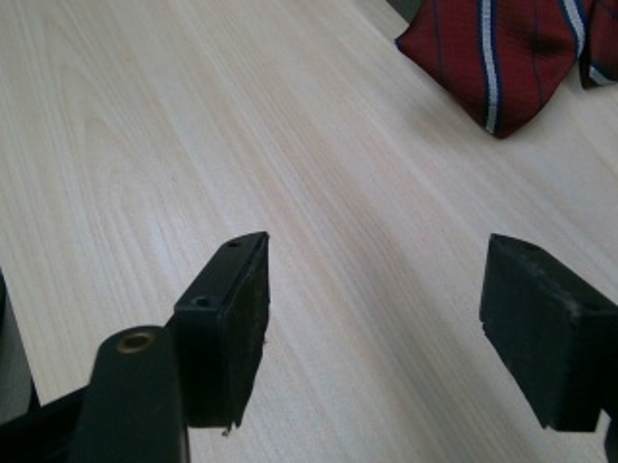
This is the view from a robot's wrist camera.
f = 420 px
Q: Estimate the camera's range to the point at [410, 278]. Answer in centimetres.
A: It's 16.4 centimetres away.
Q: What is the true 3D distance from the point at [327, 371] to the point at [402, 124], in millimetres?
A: Around 109 millimetres.
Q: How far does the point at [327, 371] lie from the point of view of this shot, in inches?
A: That's 6.3 inches.
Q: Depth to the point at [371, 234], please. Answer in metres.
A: Roughly 0.172 metres.
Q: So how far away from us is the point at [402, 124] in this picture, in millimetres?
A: Close to 184 millimetres.
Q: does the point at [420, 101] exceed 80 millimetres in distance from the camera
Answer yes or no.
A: yes
